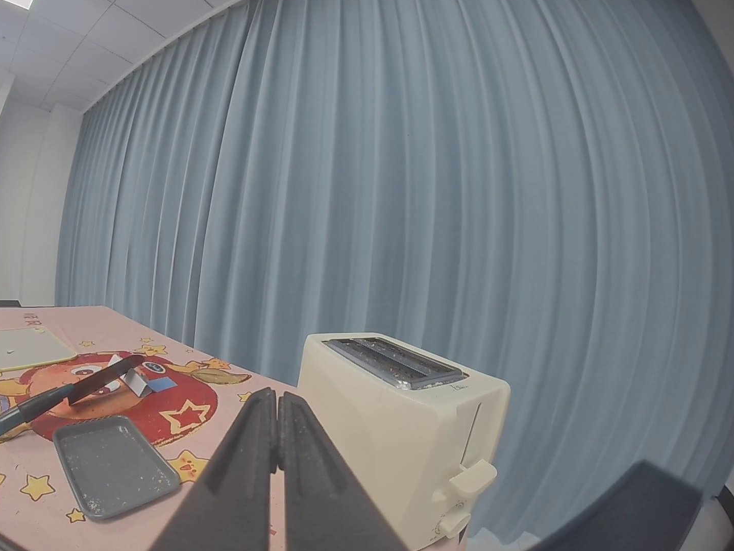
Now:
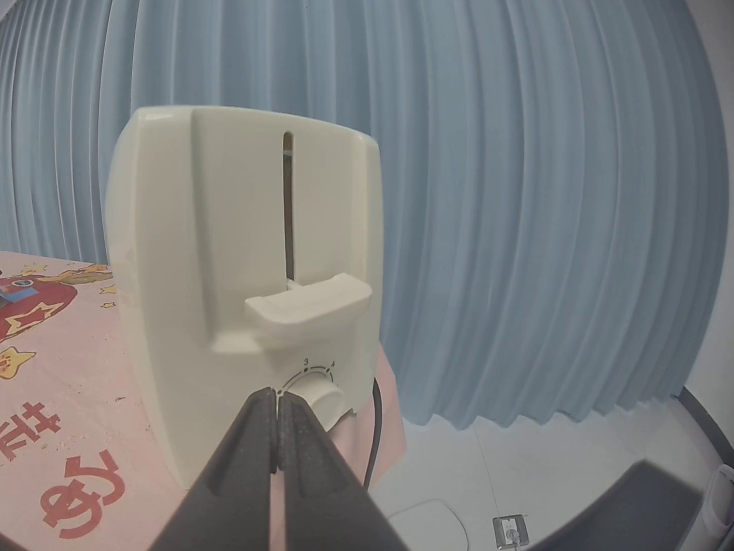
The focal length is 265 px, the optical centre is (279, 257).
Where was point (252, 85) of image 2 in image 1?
[356, 206]
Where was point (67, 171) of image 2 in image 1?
[170, 242]
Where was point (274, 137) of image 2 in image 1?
[475, 407]
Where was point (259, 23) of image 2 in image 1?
[366, 147]
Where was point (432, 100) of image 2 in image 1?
[518, 234]
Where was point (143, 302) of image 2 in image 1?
[415, 485]
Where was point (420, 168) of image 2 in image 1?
[503, 298]
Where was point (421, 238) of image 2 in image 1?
[497, 362]
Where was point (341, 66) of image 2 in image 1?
[440, 199]
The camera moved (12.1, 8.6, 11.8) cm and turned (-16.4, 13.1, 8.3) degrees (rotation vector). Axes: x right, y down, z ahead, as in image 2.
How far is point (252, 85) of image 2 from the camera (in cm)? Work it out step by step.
Same point in image 1: (356, 206)
Lens distortion: too large to triangulate
Estimated depth ≈ 79.9 cm
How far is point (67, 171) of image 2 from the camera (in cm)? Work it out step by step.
Same point in image 1: (170, 242)
Lens distortion: too large to triangulate
Estimated depth ≈ 113.4 cm
